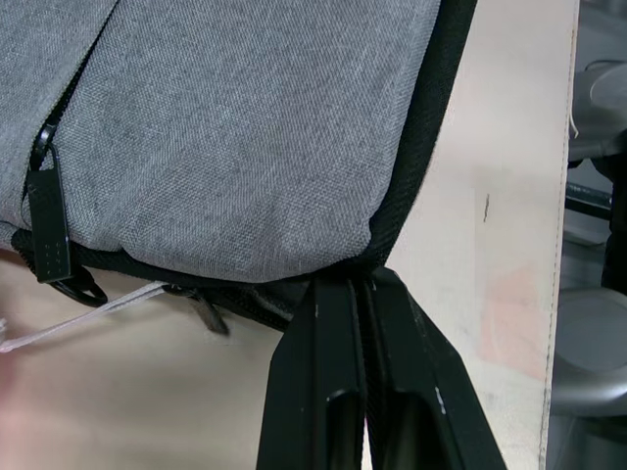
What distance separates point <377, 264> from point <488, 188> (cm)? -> 12.3 cm
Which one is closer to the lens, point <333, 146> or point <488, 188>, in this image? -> point <333, 146>
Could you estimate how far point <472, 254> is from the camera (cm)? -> 16.8 cm
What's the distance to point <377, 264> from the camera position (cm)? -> 7.9 cm
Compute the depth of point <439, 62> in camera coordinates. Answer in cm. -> 9.6 cm
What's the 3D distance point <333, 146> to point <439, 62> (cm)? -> 3.7 cm
